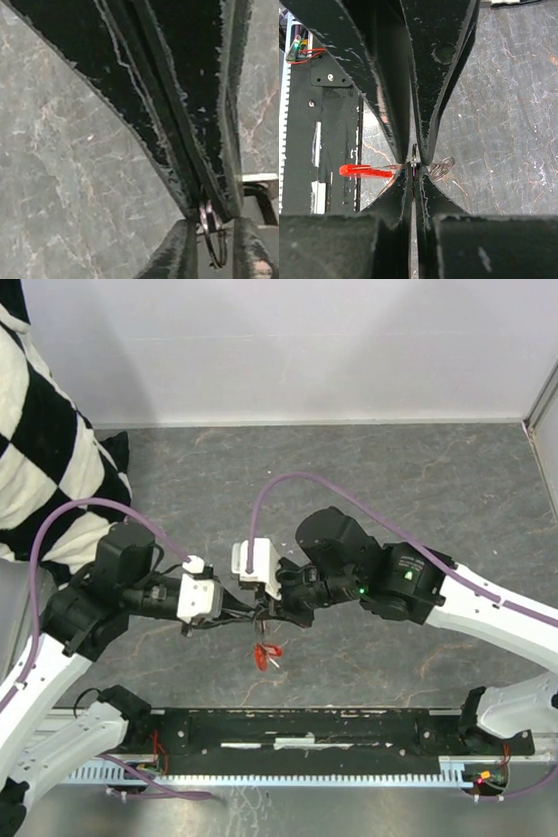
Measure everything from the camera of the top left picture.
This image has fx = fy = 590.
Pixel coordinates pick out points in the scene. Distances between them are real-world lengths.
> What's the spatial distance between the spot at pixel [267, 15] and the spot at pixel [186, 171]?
Around 14.7 in.
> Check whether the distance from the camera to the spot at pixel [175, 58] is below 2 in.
No.
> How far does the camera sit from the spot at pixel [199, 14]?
Around 3.7 in.
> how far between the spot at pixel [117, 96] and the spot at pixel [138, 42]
Around 0.5 in.
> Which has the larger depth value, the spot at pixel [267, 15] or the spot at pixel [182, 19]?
The spot at pixel [267, 15].
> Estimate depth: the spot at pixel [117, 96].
Around 4.4 in.
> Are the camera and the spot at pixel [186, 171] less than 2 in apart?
No.
